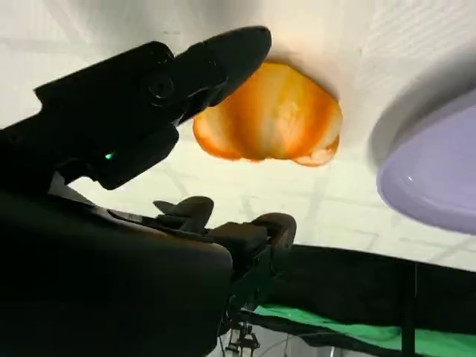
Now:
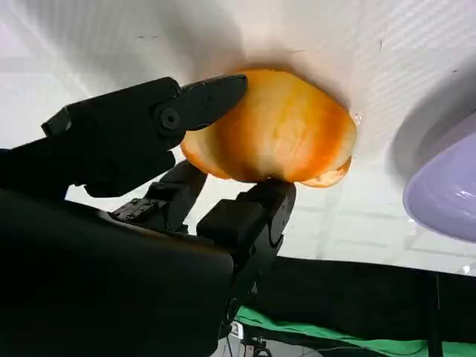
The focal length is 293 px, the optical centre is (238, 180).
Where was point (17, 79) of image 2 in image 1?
[50, 60]
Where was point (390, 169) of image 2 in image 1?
[370, 160]
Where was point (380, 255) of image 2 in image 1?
[361, 241]
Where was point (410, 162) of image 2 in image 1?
[386, 153]
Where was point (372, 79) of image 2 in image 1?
[354, 80]
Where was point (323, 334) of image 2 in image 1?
[305, 317]
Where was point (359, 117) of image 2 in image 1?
[343, 111]
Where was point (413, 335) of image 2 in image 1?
[389, 321]
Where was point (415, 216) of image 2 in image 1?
[388, 200]
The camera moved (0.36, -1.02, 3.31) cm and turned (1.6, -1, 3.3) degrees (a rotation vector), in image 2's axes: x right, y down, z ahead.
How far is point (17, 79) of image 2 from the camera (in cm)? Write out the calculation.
In image 1: (50, 60)
Lens distortion: small
Without the rotation = (50, 60) rotated by (-1.6, 1, -3.3) degrees = (53, 81)
Parallax in x = 53 - 17 = 36 px
Pixels from centre = 53 - 238 = -185 px
Depth = (focal length * move right - pixels from centre * move ahead) / parallax = (293 * 0.36 - (-185) * 3.31) / 36 = (105.48 - (-612.35)) / 36 = 717.83 / 36 = 19.9 cm
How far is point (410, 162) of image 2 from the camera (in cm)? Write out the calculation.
In image 1: (386, 153)
Lens distortion: small
Without the rotation = (386, 153) rotated by (-1.6, 1, -3.3) degrees = (390, 152)
Parallax in x = 390 - 410 = -20 px
Pixels from centre = 390 - 238 = 152 px
Depth = (focal length * move right - pixels from centre * move ahead) / parallax = (293 * 0.36 - 152 * 3.31) / (-20) = (105.48 - 503.12) / (-20) = -397.64 / (-20) = 19.9 cm
